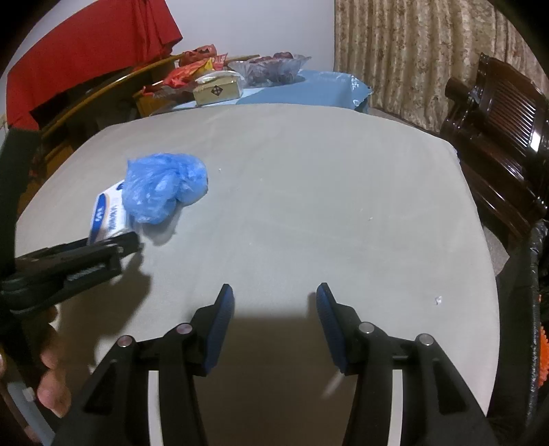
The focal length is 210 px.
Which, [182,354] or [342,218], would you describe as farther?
[342,218]

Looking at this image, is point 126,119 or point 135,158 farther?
point 126,119

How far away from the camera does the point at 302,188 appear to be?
20.7cm

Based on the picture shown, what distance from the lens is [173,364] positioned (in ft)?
0.18

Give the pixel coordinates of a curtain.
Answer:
[411, 51]

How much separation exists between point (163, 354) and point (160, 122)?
56.7 cm

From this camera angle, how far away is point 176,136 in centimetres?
34.1

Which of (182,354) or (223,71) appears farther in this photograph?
(223,71)

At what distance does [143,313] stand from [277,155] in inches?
8.84

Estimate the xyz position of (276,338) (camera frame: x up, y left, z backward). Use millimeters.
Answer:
(-66, -1, -123)

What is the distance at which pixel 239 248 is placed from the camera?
0.554ft

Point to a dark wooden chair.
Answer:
(497, 137)

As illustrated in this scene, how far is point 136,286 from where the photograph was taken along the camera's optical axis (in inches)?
6.01

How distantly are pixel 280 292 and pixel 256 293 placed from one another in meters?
0.02

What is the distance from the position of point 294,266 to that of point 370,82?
2340mm

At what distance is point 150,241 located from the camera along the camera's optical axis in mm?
183

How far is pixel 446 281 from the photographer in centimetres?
12.8

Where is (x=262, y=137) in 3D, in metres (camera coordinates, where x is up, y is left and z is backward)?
(0.140, 0.018, -0.285)

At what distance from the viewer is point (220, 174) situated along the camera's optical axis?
238 millimetres

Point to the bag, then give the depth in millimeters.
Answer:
[164, 190], 156 millimeters
